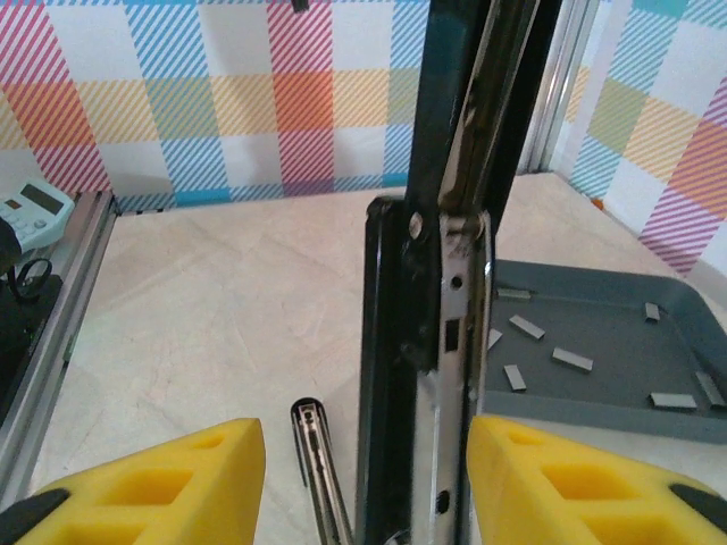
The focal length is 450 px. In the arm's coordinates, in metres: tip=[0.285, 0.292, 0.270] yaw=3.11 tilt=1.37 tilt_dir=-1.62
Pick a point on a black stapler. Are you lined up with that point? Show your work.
Black stapler: at (426, 341)
Spot straight below the gripper: below the picture
Offset right in the picture ~ 0.017 m
Offset up in the picture ~ 0.033 m
Picture right, in the arm's axes = (cos(yaw), sin(yaw)) = (cos(3.11), sin(3.11)) = (-1.000, 0.032)
Picture up, in the arm's axes = (-sin(yaw), cos(yaw)) = (-0.032, -1.000)
Move = offset right * picture right + offset up * picture up = 0.017 * (-1.000, 0.032) + 0.033 * (-0.032, -1.000) = (-0.018, -0.032) m
Target = tip + move = (0.285, 0.292) + (-0.018, -0.032) = (0.267, 0.260) m
Distance to move = sqrt((-0.018)**2 + (-0.032)**2) = 0.037 m
Lined up (within 0.02 m)? 0.037 >= 0.02, so no
